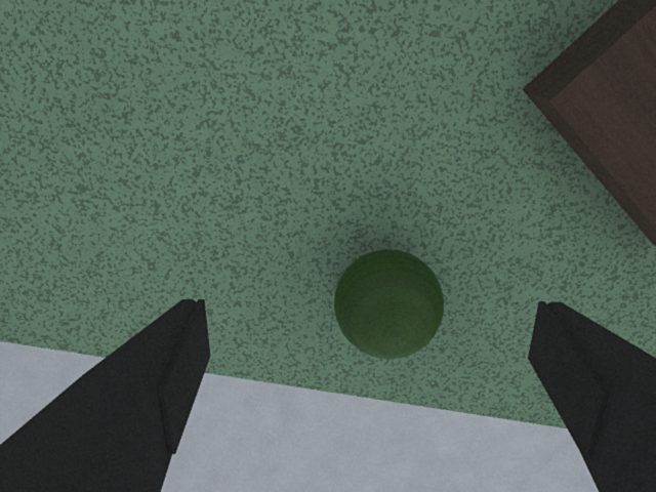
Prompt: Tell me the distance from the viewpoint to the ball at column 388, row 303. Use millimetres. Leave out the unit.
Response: 193

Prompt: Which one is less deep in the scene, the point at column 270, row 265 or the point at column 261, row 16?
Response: point at column 261, row 16

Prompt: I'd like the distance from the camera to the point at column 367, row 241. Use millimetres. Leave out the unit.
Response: 228

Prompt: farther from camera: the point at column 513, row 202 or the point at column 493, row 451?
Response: point at column 493, row 451

